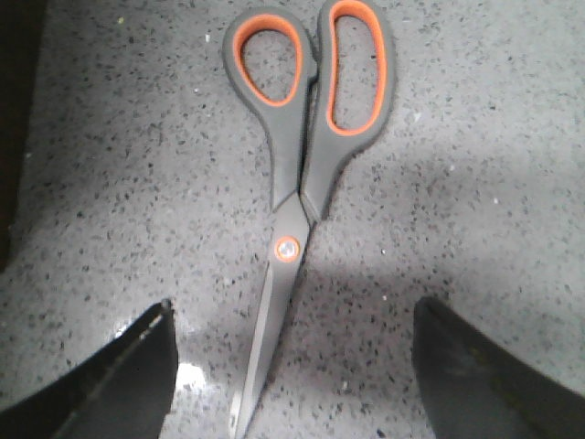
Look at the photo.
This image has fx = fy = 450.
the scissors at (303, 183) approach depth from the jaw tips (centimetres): 8.8
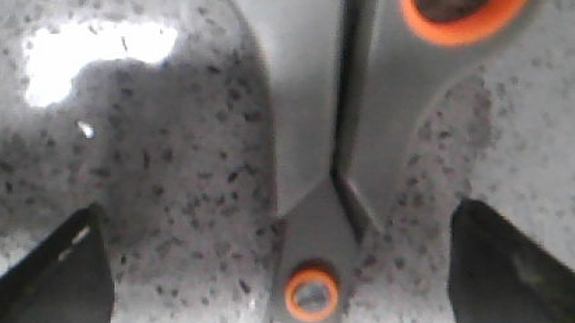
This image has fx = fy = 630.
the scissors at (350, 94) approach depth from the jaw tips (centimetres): 1.1
